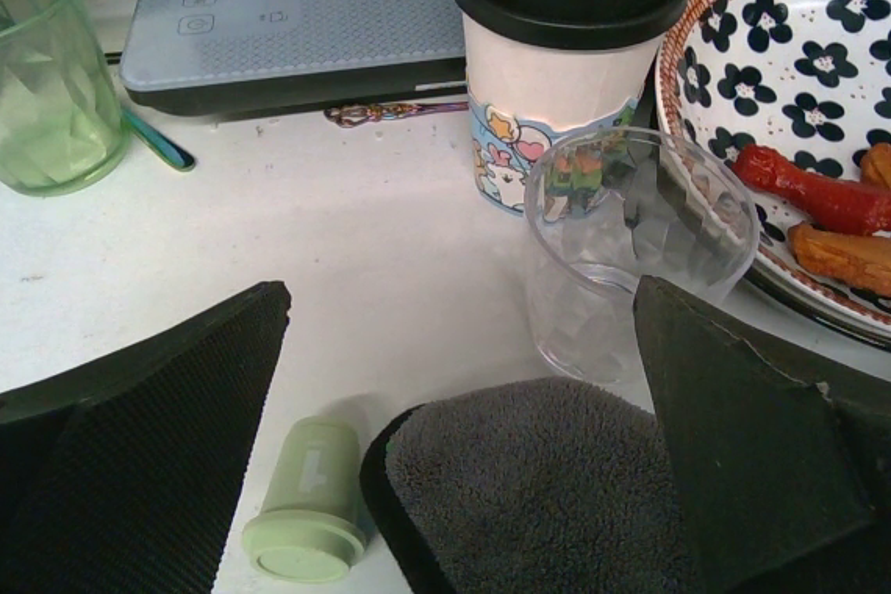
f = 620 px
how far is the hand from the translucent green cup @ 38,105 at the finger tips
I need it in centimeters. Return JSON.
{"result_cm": 21.3}
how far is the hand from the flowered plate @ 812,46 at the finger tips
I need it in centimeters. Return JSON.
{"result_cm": 25.1}
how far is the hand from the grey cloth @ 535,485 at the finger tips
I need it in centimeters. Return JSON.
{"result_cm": 5.9}
